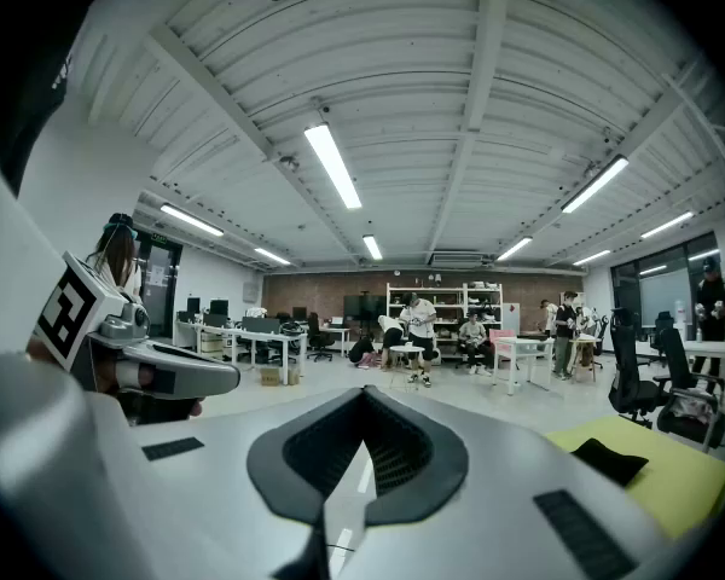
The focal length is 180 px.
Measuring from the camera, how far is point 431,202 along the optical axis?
8.664 feet

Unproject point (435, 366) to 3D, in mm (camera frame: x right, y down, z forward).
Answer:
(1628, 1705, 3719)

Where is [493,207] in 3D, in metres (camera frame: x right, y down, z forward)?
(2.123, -1.375, 2.478)

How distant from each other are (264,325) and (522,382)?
14.268 feet

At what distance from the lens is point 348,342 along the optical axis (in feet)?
15.537

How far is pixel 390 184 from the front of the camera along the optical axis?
232.4 centimetres

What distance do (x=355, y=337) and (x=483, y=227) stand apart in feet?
12.913

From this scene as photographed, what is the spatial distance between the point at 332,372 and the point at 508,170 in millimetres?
4119

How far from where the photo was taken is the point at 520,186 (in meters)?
1.884

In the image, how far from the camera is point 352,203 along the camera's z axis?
211.7cm

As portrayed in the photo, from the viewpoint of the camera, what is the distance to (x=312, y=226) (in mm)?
3486

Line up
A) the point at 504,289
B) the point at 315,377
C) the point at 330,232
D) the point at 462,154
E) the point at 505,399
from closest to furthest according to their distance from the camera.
the point at 462,154
the point at 505,399
the point at 315,377
the point at 330,232
the point at 504,289

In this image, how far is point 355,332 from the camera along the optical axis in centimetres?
475.9

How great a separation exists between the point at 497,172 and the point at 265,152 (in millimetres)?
2692

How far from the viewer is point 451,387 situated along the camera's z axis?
2501 mm

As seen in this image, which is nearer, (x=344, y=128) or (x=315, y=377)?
(x=344, y=128)

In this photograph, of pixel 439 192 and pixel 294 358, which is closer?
pixel 439 192

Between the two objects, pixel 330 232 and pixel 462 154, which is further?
pixel 330 232

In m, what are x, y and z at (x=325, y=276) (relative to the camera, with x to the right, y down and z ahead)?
(-1.029, -0.390, 5.068)

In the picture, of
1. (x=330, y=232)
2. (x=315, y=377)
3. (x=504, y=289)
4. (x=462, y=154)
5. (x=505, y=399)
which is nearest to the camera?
(x=462, y=154)

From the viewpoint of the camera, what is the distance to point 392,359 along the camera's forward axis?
11.995ft

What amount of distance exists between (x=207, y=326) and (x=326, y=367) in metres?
2.435

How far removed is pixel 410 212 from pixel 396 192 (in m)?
0.558
